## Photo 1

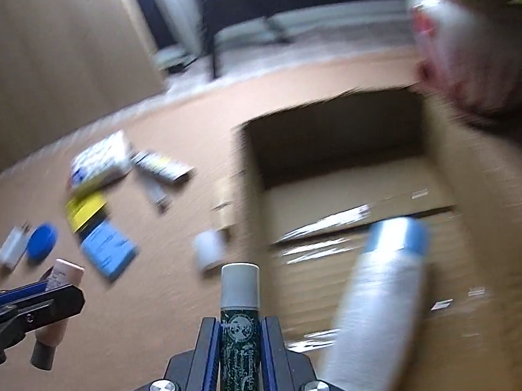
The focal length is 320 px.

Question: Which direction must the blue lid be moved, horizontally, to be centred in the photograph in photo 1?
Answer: left

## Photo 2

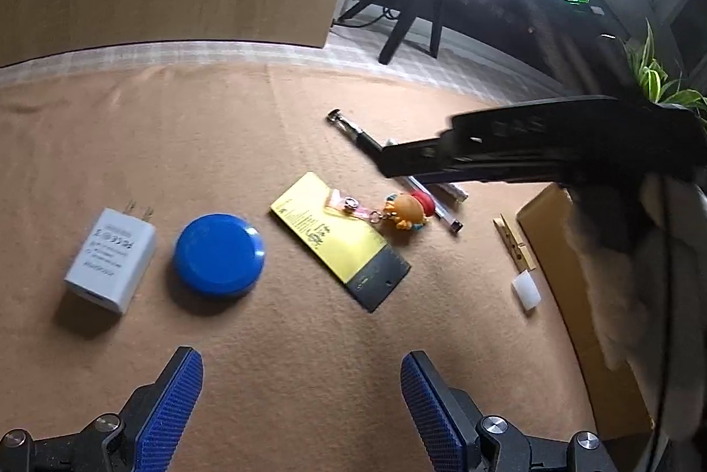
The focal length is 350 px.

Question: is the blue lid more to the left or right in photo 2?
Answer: left

